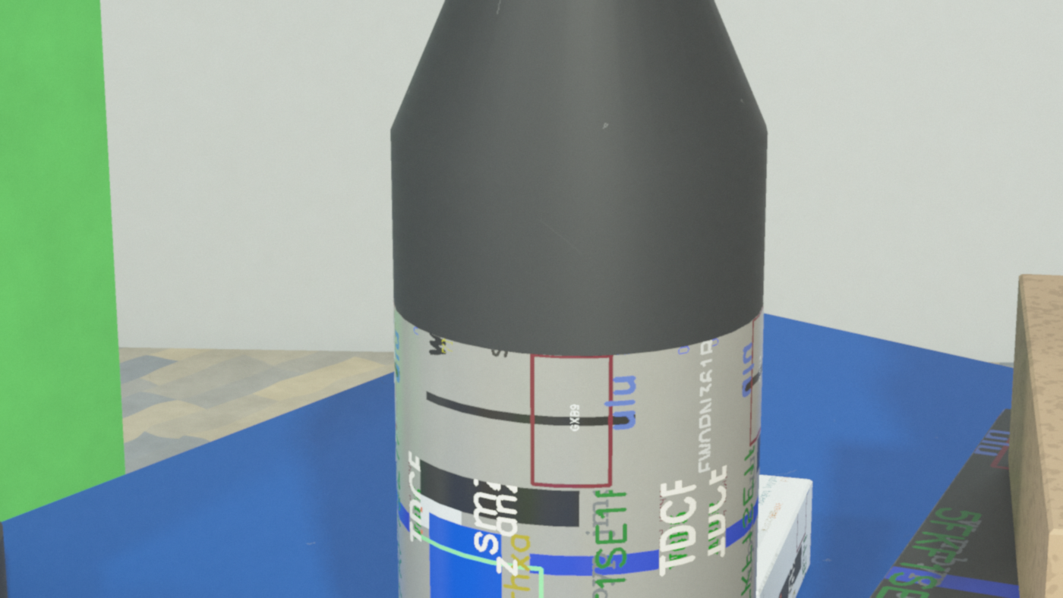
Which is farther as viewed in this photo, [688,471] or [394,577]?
[394,577]

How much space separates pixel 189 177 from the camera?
3.143 m

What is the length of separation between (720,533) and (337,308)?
2690mm

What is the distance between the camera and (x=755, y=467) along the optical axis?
1.700 feet

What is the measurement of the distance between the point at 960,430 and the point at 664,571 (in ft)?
1.304

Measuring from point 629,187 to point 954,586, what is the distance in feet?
0.463

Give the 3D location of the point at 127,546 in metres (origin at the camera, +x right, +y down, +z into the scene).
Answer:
(-0.125, 0.077, 0.781)

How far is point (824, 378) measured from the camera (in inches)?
36.69

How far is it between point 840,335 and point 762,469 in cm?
15.2

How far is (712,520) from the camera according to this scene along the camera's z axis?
0.504m

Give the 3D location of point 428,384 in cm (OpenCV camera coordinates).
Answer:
(-2.0, 1.7, 50.0)

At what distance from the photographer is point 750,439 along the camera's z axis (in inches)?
20.16

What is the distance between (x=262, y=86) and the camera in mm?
3103

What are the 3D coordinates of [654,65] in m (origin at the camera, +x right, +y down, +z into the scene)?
(0.023, -0.044, 0.478)

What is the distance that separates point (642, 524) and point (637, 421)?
2.2 cm

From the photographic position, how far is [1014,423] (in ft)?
1.999

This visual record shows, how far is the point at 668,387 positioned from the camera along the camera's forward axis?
48.9 cm

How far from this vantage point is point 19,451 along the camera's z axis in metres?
1.242

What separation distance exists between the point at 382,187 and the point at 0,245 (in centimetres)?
192.8

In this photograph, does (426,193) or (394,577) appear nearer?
(426,193)

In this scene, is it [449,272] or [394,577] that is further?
[394,577]
